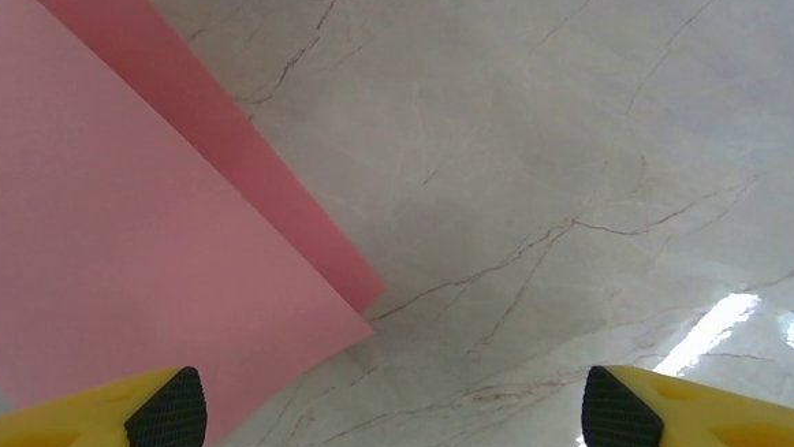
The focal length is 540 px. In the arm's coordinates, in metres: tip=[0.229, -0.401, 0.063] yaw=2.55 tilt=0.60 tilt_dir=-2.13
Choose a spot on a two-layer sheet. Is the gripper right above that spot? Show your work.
Two-layer sheet: at (122, 245)
Where the gripper would land: (395, 355)
Offset right in the image ≈ -0.072 m
Offset up in the image ≈ 0.029 m
Image right, in the arm's axes = (cos(yaw), sin(yaw)) = (cos(2.55), sin(2.55)) = (-0.830, 0.558)
Image up, in the arm's axes = (-sin(yaw), cos(yaw)) = (-0.558, -0.830)
Move = offset right * image right + offset up * image up = -0.072 * (-0.830, 0.558) + 0.029 * (-0.558, -0.830) = (0.044, -0.064) m
Target = tip + move = (0.229, -0.401) + (0.044, -0.064) = (0.273, -0.465) m
Distance to move = sqrt(0.044^2 + (-0.064)^2) = 0.078 m
Lined up (within 0.02 m)? 0.078 >= 0.02, so no
